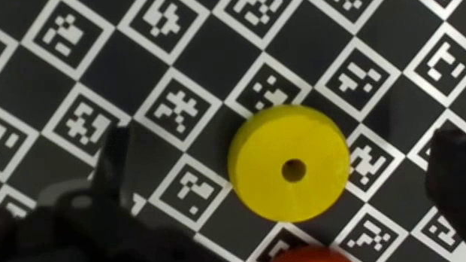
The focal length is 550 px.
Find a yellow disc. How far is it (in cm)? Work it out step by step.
Position in the image: (288, 162)
Opposite edges: (228, 163), (349, 163)
Span in pixels = 349 - 228 = 121 px
True span ≈ 3.6 cm
Depth = focal length * true span / span in pixels = 550 * 3.6 / 121 = 16.4 cm
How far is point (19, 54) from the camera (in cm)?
16.1
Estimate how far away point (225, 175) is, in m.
0.176
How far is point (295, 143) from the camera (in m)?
0.163
